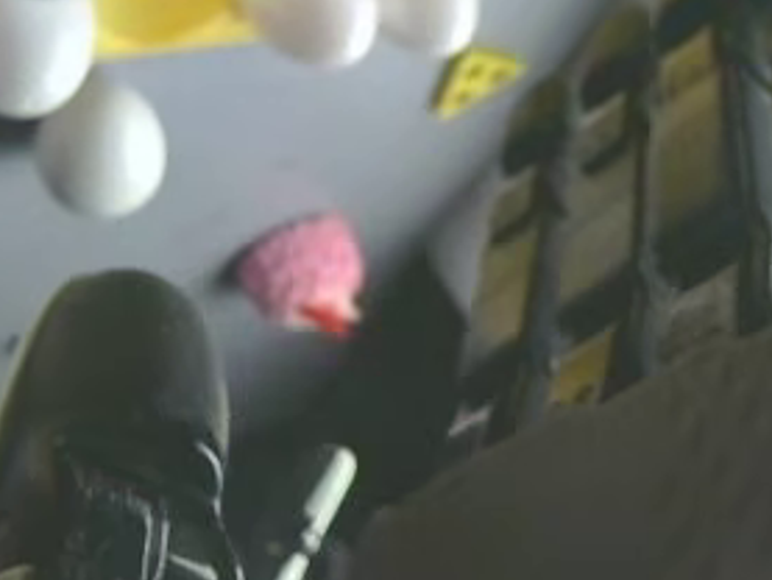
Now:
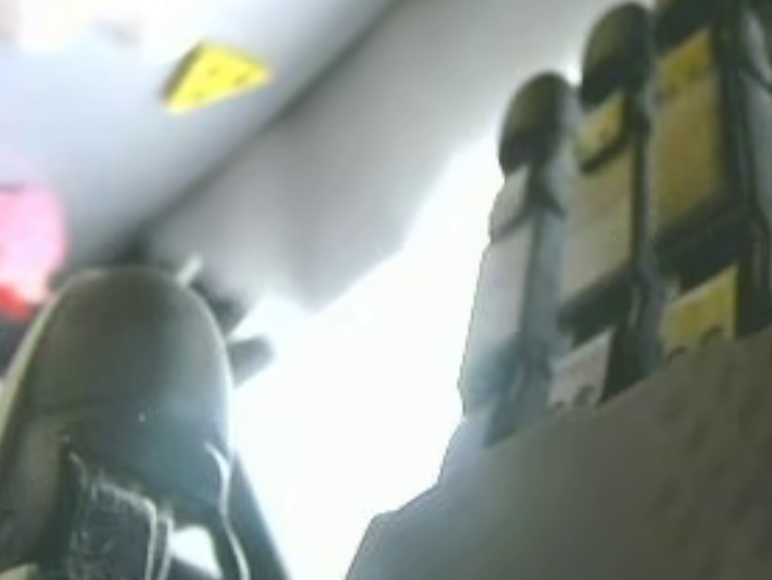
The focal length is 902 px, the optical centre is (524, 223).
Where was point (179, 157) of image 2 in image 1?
[448, 163]
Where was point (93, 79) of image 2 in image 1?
[371, 98]
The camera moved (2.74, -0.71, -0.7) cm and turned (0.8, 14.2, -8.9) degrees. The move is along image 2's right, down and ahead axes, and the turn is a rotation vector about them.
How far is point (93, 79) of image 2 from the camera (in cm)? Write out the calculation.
Same point in image 1: (371, 98)
Lens distortion: small
With the camera's turn undone = (371, 98) rotated by (-0.8, -14.2, 8.9) degrees = (150, 60)
Shift in x = 150 - 93 = 57 px
Pixels from centre = 150 - 524 = -374 px
Depth = (focal length * move right - pixels from centre * move ahead) / shift = (902 * 2.74 - (-374) * (-0.7)) / 57 = (2471.48 - 261.8) / 57 = 2209.68 / 57 = 38.8 cm
